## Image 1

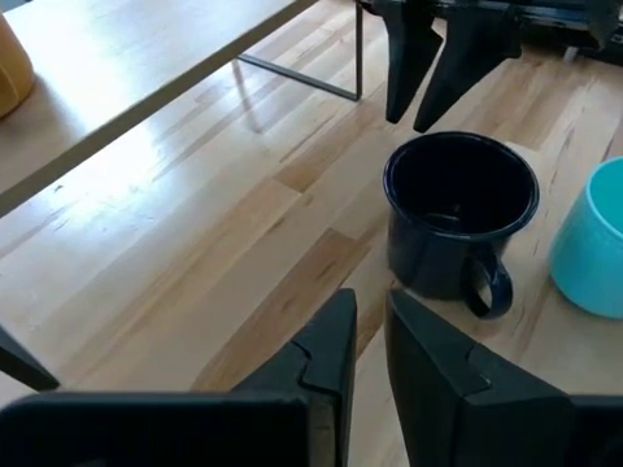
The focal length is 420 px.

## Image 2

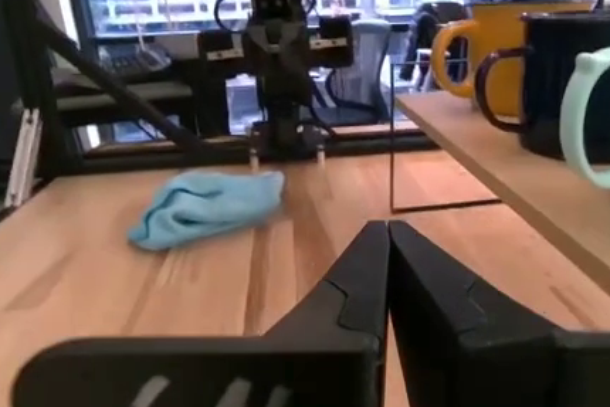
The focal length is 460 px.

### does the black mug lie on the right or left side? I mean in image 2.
right

